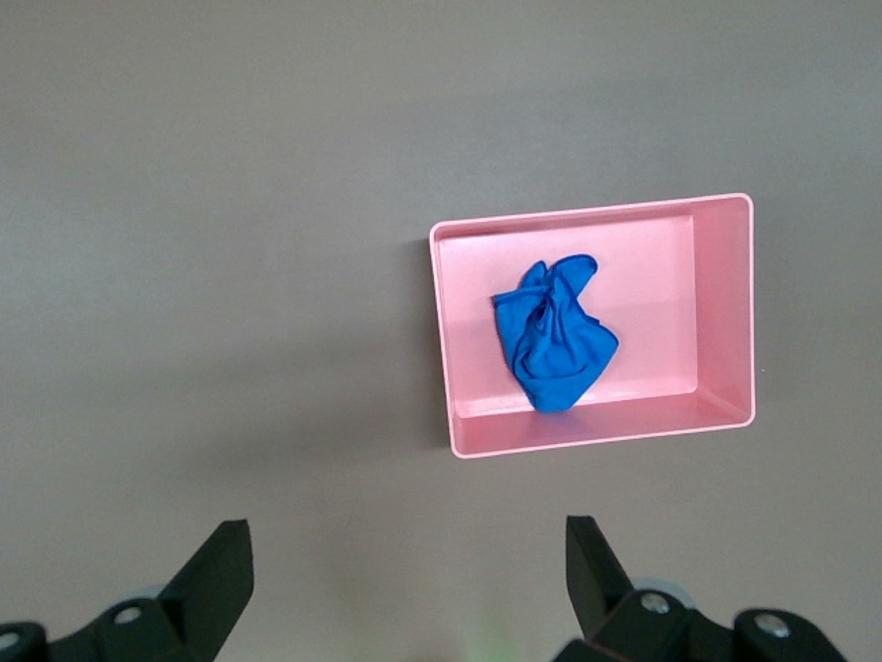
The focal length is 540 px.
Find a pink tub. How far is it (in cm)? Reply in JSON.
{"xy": [671, 286], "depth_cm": 62.8}
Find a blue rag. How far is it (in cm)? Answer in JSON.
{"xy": [558, 348], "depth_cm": 60.7}
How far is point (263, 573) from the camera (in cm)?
66.6
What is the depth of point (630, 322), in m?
0.634
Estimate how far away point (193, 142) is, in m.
0.583
